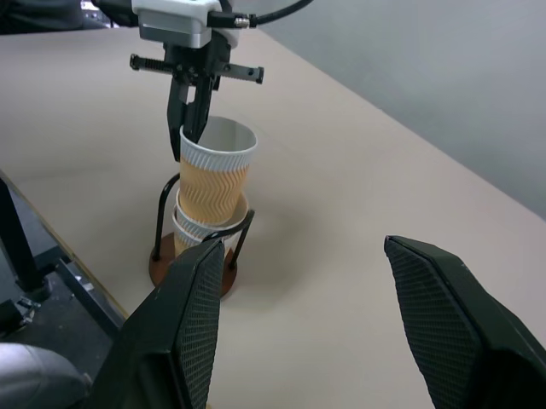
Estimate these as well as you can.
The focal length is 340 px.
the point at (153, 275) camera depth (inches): 14.8
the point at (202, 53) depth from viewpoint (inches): 10.3
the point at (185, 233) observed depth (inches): 12.5
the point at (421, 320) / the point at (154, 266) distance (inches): 13.8
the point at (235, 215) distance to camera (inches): 12.9
